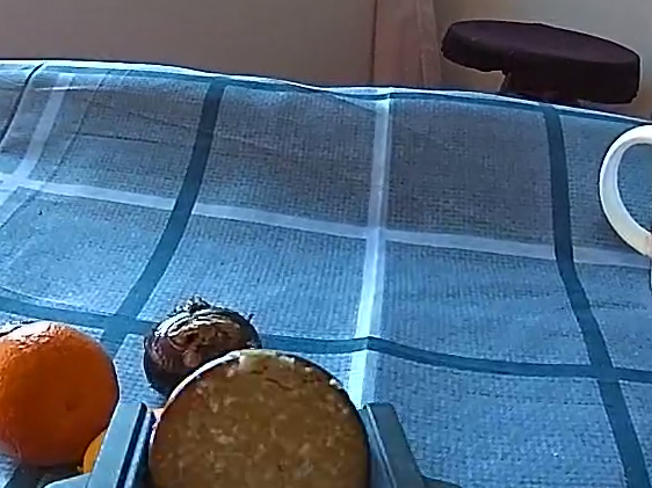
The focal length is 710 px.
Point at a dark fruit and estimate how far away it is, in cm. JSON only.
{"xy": [197, 332], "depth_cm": 25.2}
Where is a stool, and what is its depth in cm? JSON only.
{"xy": [552, 65], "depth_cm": 179.6}
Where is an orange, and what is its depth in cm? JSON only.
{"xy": [43, 379], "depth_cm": 21.0}
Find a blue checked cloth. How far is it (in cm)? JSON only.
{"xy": [630, 457], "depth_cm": 22.4}
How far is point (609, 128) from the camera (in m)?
0.390
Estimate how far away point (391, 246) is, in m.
0.367
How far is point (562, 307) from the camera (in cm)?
31.8
